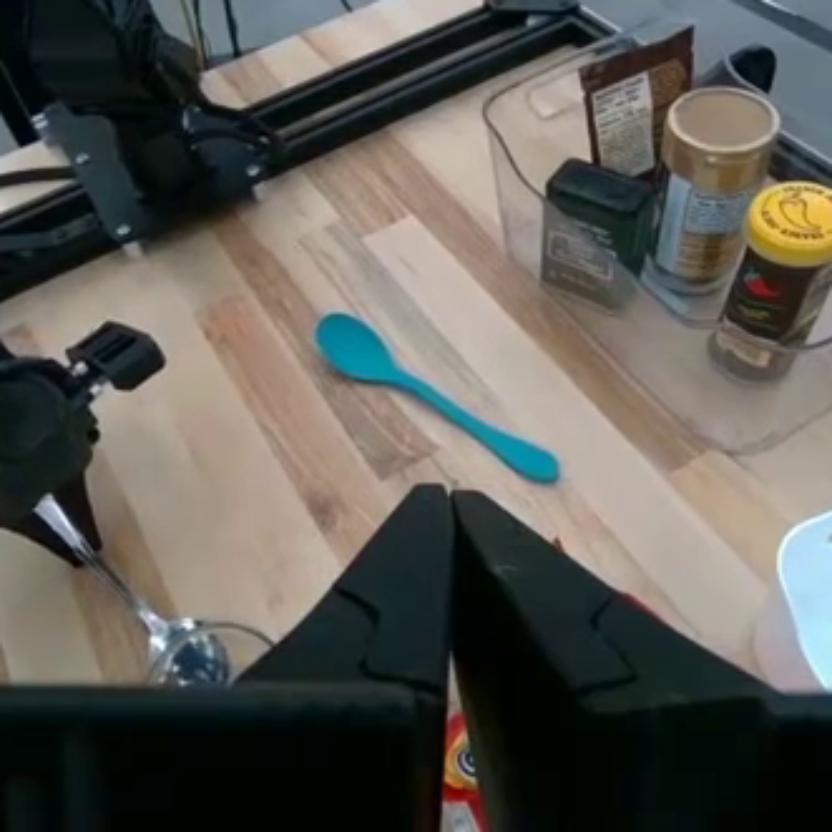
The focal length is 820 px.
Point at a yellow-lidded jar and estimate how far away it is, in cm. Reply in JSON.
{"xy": [803, 214], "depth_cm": 39.7}
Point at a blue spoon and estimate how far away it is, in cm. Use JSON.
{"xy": [355, 350], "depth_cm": 51.9}
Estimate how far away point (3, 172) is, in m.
0.693
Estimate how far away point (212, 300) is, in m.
0.574
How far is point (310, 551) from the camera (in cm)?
44.7
